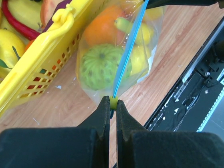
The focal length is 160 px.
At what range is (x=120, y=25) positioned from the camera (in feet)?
0.658

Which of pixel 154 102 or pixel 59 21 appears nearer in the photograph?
pixel 59 21

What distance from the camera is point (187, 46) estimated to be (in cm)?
45.1

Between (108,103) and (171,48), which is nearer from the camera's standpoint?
(108,103)

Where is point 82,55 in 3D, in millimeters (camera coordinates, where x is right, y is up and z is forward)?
(-43, 40, 223)

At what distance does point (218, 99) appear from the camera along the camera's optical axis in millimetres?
444

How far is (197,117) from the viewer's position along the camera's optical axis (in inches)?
16.82

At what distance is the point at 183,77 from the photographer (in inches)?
17.30

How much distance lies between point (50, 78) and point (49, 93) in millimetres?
63

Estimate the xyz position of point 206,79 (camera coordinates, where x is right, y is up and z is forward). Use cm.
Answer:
(27.2, 1.3, 44.2)

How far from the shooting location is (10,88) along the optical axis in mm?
140

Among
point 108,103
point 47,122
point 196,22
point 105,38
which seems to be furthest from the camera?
point 196,22

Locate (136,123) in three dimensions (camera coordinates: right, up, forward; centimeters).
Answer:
(1.4, -2.2, 8.8)

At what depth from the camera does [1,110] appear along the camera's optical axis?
145mm

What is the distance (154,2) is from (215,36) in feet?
1.309

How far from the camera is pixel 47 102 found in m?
0.373

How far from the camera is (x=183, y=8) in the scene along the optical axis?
18.25 inches

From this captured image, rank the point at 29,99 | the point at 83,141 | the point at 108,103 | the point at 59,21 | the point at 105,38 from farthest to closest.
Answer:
the point at 29,99 → the point at 105,38 → the point at 59,21 → the point at 108,103 → the point at 83,141

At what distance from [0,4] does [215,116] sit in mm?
625

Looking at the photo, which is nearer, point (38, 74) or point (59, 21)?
point (59, 21)

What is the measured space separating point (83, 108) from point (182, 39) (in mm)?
340

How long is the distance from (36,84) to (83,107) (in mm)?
156

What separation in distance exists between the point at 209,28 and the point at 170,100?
0.263 m
